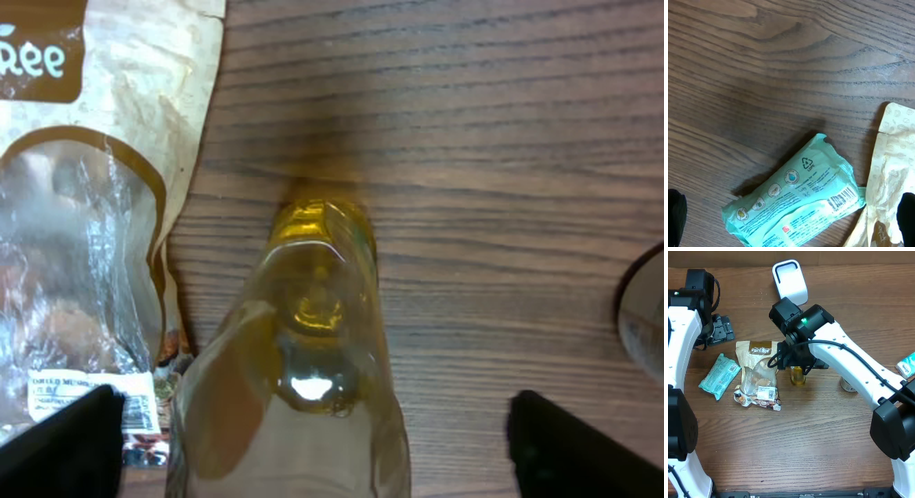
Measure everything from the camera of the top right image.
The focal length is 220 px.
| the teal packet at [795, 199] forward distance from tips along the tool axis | 0.08 metres |
